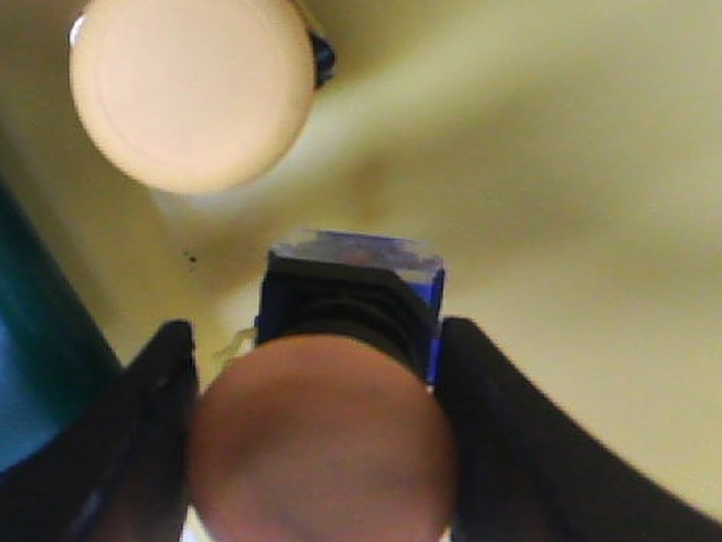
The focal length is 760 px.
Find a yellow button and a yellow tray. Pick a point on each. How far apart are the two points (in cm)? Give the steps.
Yellow button: at (192, 67), depth ≈ 12.4 cm
Yellow tray: at (564, 11), depth ≈ 19.7 cm
Gap across the image ≈ 8.7 cm
Depth gap = 19.7 - 12.4 = 7.3 cm
Distance = √(gap across the image² + depth gap²) = √(8.7² + 7.3²) = 11.4 cm
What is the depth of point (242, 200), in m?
0.20
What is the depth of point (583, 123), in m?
0.20
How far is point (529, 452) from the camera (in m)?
0.08
